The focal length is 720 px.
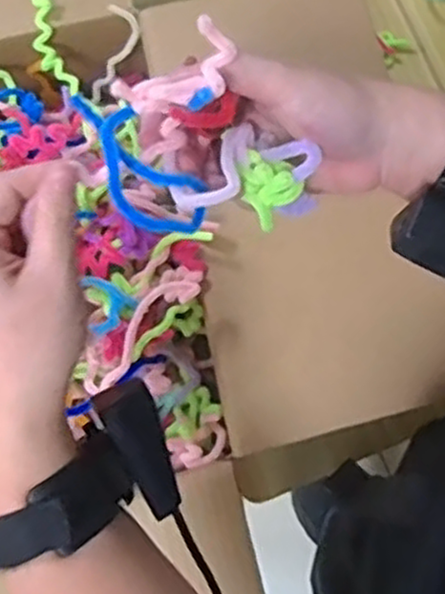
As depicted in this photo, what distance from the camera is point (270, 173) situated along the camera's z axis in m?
0.383

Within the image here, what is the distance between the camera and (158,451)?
1.372 feet

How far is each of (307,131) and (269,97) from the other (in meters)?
0.026

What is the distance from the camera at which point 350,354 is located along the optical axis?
614 mm

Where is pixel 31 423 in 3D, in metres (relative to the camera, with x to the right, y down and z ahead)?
(-0.088, 0.057, 0.362)

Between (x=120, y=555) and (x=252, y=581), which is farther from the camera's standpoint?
(x=252, y=581)

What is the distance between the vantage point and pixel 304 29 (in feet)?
2.116

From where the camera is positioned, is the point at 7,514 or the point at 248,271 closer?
the point at 7,514

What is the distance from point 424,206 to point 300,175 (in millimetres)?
68

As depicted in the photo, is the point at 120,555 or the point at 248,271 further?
the point at 248,271

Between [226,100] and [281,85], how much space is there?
0.031 metres

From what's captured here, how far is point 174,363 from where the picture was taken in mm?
702

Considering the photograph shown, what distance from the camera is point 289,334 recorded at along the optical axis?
615 mm

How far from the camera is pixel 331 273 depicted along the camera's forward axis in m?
0.612

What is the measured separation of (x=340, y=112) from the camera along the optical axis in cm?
35.7

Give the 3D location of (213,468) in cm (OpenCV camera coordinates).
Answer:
(-0.5, 13.8, 62.5)

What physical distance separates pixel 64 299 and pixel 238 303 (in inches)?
10.38

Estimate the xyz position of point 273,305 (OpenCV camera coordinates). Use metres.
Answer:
(0.044, 0.006, 0.616)

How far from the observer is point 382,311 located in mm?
609

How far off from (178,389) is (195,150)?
1.053 feet
